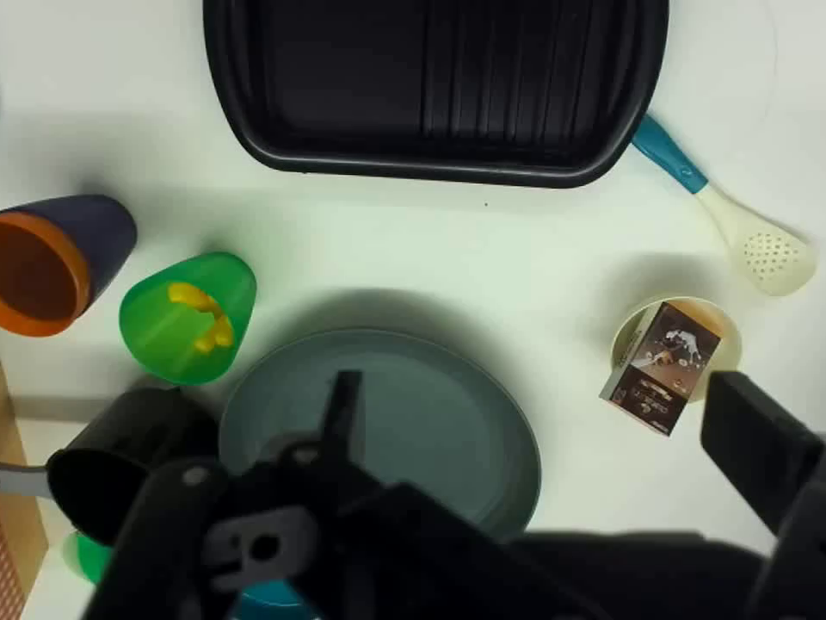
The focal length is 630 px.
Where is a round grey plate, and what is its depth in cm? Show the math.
Location: (446, 431)
Endpoints: (240, 384), (538, 458)
Apparent size = √((538 − 240)² + (458 − 384)²) = 307 px
Physical size ≈ 22.7 cm
Depth = focal length × physical size ÷ apparent size = 630 × 22.7 ÷ 307 = 46.6 cm
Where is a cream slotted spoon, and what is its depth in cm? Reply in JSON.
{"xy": [772, 257], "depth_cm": 40.7}
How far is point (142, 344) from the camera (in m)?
0.42
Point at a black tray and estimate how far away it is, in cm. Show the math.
Location: (481, 91)
Endpoints: (218, 93), (651, 93)
Apparent size = 651 − 218 = 433 px
Physical size ≈ 25.2 cm
Depth = focal length × physical size ÷ apparent size = 630 × 25.2 ÷ 433 = 36.7 cm
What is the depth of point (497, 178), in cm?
38.6
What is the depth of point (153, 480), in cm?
10.8
